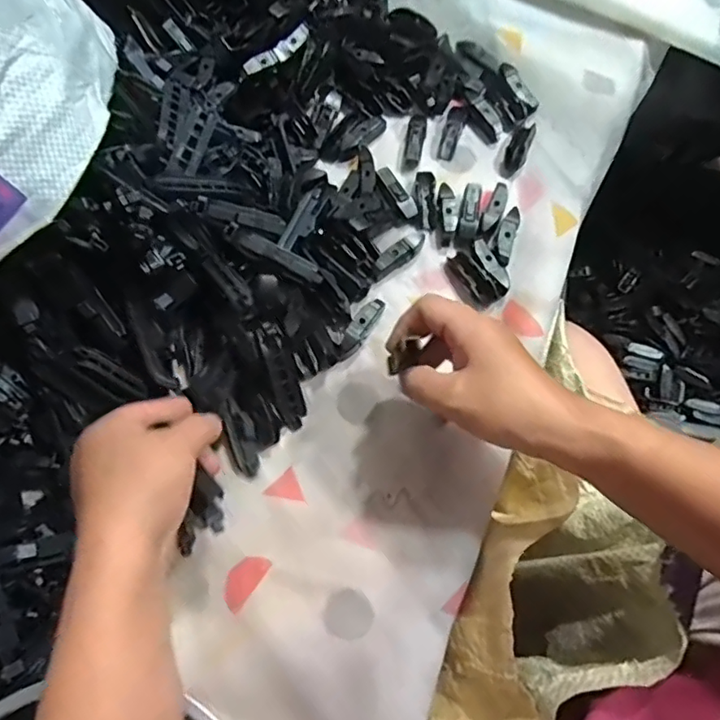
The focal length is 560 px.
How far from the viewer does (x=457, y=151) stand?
493 mm

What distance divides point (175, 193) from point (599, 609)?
0.45 m

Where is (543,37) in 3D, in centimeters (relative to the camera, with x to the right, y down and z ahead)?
(16.8, -29.5, 51.0)

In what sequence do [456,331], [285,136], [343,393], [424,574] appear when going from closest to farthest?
[456,331] < [424,574] < [343,393] < [285,136]

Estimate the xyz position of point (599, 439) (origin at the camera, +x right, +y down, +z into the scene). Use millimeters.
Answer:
(125, 41, 291)

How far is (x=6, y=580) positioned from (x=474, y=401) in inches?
11.92

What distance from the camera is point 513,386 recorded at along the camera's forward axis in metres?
0.30

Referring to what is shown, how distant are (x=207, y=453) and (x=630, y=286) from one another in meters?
0.73

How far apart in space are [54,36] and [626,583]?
506 mm

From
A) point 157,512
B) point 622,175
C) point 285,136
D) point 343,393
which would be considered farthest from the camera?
point 622,175

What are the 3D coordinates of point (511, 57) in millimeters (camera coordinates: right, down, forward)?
(138, -276, 508)

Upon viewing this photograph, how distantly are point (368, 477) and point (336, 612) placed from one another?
8.9cm

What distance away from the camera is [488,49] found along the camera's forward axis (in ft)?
1.71

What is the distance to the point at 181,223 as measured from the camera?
0.39 meters

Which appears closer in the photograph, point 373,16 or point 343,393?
point 343,393

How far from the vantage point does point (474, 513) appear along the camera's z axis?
0.38 m

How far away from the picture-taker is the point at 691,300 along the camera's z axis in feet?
2.77

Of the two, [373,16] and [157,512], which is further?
[373,16]

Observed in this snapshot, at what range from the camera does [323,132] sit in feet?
1.60

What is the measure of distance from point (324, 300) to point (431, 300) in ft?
0.37

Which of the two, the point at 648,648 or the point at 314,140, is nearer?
the point at 648,648

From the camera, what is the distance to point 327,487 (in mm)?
390

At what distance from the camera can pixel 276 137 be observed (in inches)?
18.53
